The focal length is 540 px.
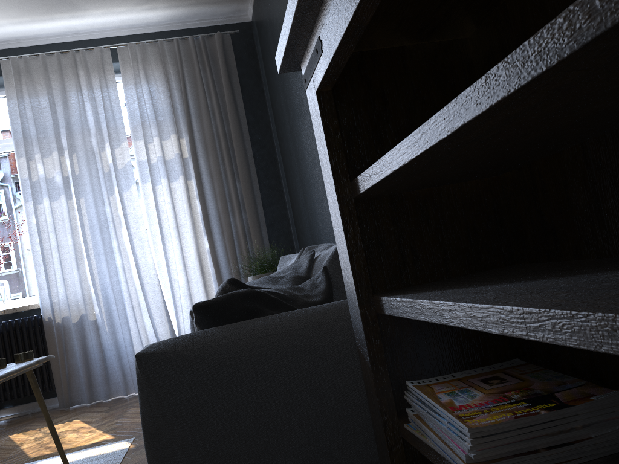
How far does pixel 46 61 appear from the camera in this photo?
4275 millimetres

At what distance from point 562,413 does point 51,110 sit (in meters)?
4.41

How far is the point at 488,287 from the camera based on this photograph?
79 cm

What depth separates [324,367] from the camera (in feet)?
3.82

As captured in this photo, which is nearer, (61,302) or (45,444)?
(45,444)

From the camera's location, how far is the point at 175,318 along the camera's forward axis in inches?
169

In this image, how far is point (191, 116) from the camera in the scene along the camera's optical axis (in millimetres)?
4395

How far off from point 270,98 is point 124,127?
3.99 feet

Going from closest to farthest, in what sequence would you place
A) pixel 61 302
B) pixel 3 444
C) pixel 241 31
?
pixel 3 444 < pixel 61 302 < pixel 241 31

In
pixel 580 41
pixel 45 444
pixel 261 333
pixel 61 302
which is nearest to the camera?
pixel 580 41

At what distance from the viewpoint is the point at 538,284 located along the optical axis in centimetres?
71

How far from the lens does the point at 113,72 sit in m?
4.37

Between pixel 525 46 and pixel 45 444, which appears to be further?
pixel 45 444

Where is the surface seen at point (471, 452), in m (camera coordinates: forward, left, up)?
(0.70, -0.21, -0.28)

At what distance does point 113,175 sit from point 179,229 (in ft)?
2.25

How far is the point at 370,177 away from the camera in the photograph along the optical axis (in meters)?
0.93

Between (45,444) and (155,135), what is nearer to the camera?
(45,444)

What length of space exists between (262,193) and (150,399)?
360 centimetres

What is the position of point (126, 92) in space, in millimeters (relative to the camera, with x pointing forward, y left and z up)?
(4371, 1491, 1206)

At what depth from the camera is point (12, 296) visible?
175 inches

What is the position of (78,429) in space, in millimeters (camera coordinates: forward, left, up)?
(3280, 1415, -1155)

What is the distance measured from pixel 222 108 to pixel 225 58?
42 centimetres

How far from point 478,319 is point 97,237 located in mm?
4058
